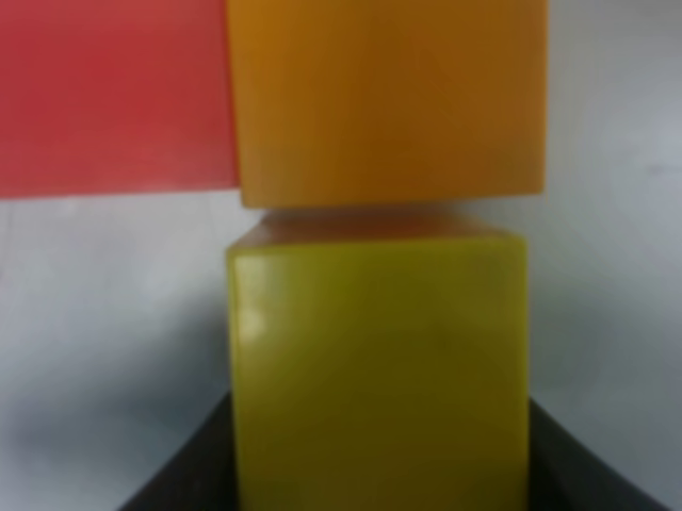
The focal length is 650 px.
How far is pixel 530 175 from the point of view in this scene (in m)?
0.085

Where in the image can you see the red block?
(112, 96)

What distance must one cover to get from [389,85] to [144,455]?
0.295ft

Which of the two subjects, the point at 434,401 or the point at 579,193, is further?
the point at 579,193

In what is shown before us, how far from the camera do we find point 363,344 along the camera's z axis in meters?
0.085

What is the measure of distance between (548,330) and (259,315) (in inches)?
2.71

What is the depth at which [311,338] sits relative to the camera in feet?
0.279

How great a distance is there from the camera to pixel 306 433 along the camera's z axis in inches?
3.45

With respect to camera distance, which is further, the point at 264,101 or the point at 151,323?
the point at 151,323

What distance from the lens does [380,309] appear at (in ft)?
0.277

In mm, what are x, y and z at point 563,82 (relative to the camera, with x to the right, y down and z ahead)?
(42, -33, 125)

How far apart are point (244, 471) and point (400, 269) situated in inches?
1.38

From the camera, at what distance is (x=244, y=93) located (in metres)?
0.081

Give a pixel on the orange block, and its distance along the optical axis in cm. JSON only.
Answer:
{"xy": [383, 100], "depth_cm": 8.3}

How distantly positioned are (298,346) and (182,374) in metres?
0.052

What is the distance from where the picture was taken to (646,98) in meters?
0.125

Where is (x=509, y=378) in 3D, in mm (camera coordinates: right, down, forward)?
(22, 16, 86)

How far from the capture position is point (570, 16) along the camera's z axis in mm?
123

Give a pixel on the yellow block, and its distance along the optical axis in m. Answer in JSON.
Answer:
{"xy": [378, 373], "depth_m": 0.086}
